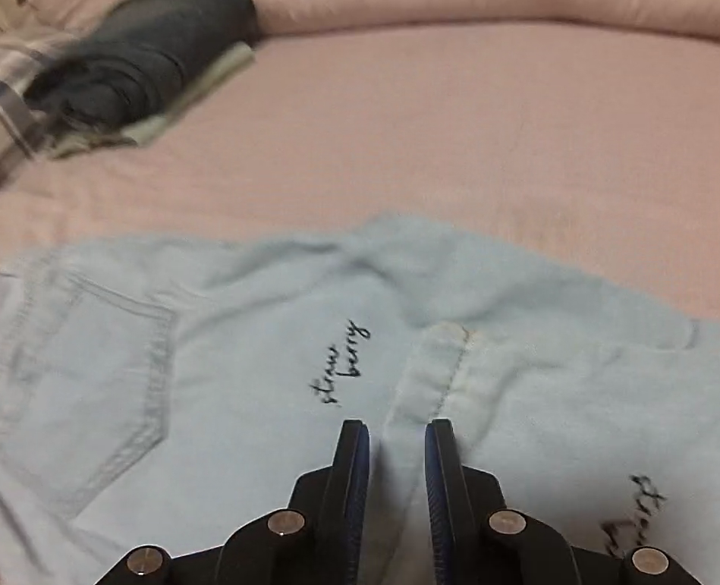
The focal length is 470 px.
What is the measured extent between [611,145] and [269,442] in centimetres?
22.8

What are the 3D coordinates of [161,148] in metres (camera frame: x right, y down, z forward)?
(-0.178, -0.128, 0.378)

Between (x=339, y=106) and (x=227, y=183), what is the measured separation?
104 mm

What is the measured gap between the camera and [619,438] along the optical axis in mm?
112

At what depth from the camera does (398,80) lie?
343 millimetres

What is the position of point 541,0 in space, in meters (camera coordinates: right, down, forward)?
(0.170, -0.292, 0.374)

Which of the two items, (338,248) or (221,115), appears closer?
(338,248)

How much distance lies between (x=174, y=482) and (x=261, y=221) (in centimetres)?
15.1

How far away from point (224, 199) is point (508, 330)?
20.5 cm

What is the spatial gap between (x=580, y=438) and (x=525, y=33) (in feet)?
1.271

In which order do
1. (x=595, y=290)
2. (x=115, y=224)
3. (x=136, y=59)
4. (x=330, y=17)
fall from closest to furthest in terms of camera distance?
(x=595, y=290) < (x=115, y=224) < (x=136, y=59) < (x=330, y=17)

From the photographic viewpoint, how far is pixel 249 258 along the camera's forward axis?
0.641 feet

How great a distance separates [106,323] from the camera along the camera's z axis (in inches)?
7.85

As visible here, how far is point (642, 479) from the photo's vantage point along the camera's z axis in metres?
0.102

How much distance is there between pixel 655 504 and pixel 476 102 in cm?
26.5

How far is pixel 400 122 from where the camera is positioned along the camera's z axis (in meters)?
0.292

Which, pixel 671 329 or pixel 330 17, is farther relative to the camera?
pixel 330 17

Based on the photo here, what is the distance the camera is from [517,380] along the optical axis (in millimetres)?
132

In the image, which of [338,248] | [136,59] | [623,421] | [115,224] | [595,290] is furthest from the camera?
[136,59]

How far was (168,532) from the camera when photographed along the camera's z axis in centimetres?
13.0

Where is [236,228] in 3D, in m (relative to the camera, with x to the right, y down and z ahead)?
(-0.069, -0.036, 0.255)

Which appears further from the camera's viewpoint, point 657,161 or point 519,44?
point 519,44

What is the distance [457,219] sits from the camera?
21.2 cm
